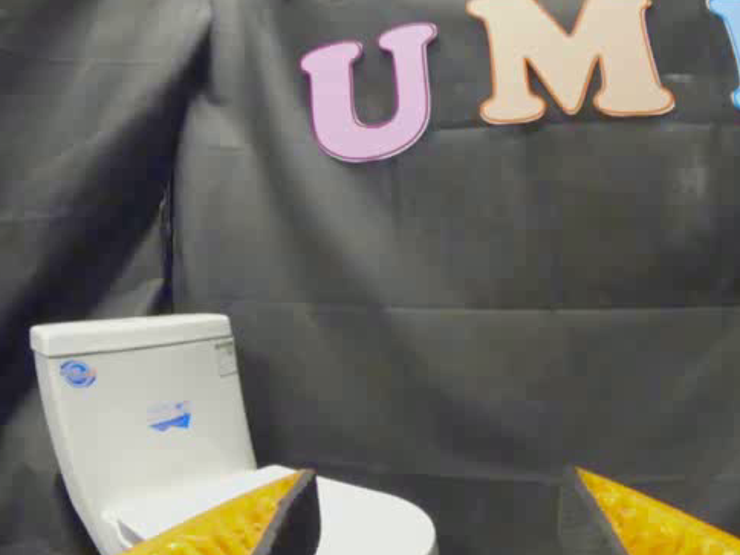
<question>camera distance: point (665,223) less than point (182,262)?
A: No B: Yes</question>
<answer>B</answer>
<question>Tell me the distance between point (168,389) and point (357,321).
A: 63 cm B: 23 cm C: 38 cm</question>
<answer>C</answer>
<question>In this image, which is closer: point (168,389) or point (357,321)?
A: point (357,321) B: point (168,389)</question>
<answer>B</answer>
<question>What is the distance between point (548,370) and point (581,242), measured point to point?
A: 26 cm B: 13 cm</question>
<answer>A</answer>
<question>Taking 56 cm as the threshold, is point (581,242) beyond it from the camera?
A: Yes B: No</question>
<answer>A</answer>
